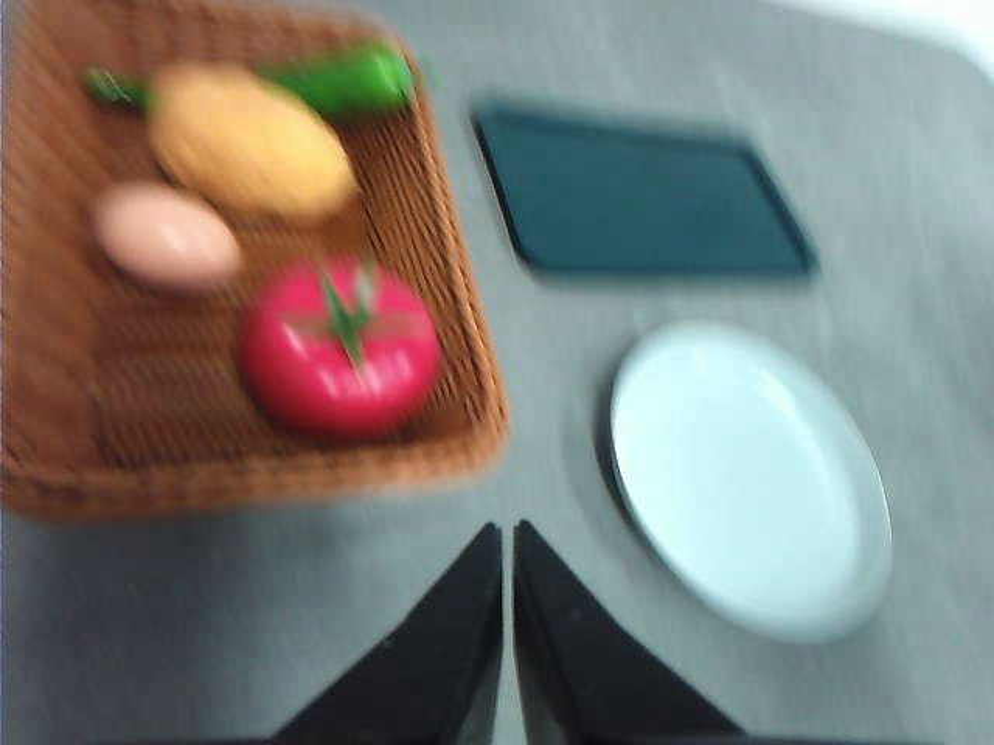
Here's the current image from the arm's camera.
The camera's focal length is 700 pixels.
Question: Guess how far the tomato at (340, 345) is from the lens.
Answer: 278 mm

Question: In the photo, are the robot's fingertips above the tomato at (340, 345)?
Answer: no

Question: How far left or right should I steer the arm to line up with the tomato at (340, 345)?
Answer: 67 mm left

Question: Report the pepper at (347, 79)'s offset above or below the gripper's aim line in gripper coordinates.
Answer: 86 mm up

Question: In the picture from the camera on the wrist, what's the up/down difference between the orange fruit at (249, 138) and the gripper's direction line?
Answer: 58 mm up

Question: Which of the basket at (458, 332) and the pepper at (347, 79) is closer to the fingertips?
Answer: the basket

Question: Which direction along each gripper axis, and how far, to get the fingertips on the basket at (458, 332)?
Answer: 24 mm left, then 26 mm down, then 207 mm forward

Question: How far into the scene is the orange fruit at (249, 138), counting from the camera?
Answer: 328 mm

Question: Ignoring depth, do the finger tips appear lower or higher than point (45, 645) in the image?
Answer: higher

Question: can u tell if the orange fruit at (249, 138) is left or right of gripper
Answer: left

